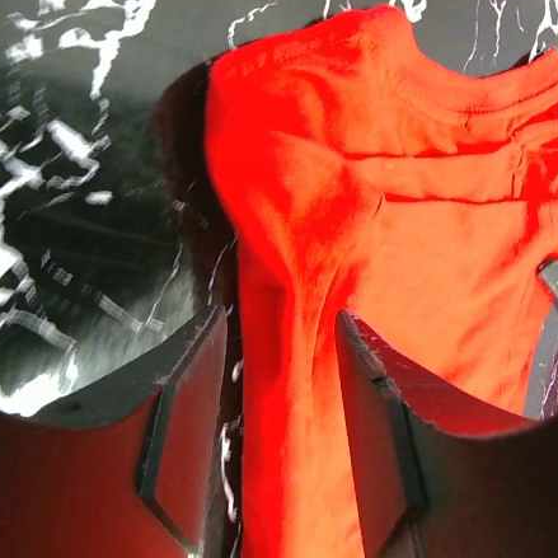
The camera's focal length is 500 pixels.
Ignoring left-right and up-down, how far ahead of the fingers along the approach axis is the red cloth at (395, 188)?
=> 7.5 cm
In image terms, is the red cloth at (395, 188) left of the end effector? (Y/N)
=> N
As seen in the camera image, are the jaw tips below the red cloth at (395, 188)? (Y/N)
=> Y
